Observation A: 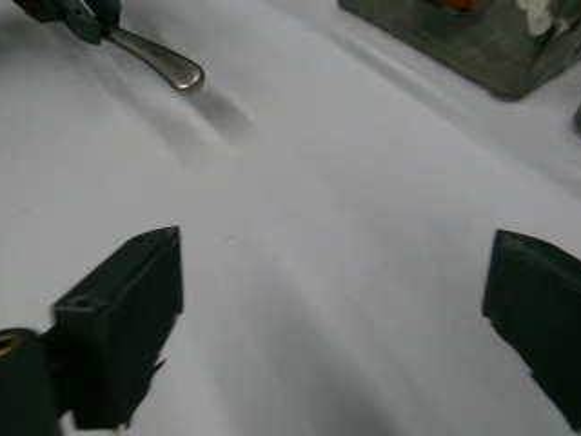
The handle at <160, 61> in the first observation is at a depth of 197 mm.
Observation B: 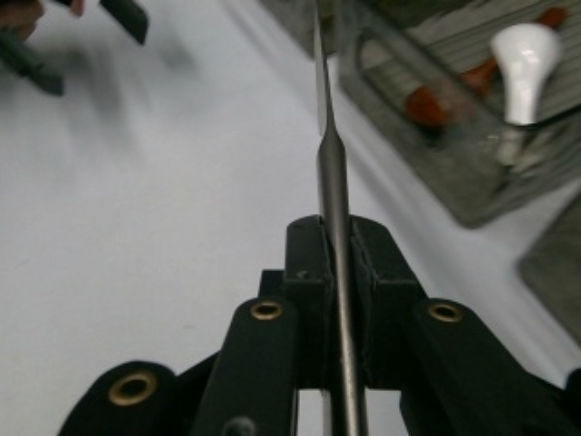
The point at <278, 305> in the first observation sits 154 mm from the camera.
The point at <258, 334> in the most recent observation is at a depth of 64 mm.
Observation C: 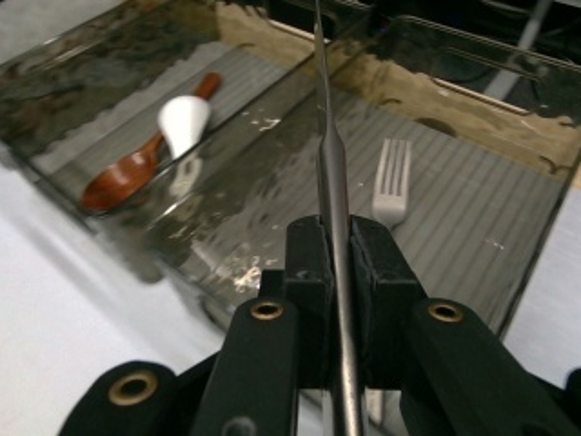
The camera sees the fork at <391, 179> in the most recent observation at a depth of 289 mm.
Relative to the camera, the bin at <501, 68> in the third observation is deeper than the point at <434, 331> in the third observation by 217 mm.
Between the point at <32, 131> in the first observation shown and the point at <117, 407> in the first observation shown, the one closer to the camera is the point at <117, 407> in the first observation shown.
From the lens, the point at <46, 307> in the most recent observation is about 253 mm away.
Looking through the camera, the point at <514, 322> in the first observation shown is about 83 mm away.
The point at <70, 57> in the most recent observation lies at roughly 316 mm from the camera.
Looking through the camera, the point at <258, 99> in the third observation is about 248 mm away.
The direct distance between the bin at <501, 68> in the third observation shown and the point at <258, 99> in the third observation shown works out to 179 mm.
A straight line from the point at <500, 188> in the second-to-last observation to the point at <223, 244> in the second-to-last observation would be 145 mm long.
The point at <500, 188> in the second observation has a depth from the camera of 185 mm.
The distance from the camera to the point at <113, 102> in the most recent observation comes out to 358 mm.
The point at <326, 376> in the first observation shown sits 136 mm from the camera.
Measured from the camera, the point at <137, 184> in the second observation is 257 mm away.
